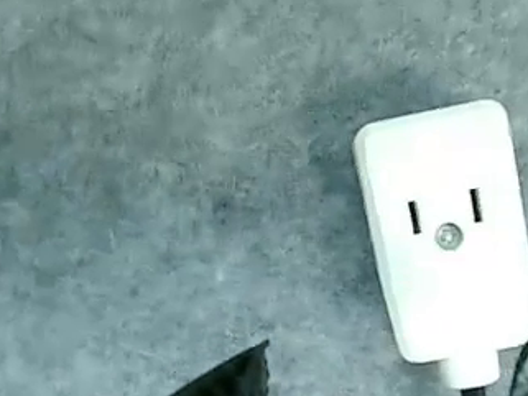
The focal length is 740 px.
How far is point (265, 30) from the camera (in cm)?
15.8
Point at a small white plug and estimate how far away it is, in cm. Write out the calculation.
Pixel: (436, 170)
Endpoints: (426, 111), (481, 385)
Apparent span = √((481 - 426)² + (385 - 111)²) = 279 px
True span ≈ 5.5 cm
Distance = focal length × true span / apparent span = 740 × 5.5 / 279 = 14.6 cm
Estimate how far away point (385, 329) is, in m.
0.167
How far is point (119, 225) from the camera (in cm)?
16.7
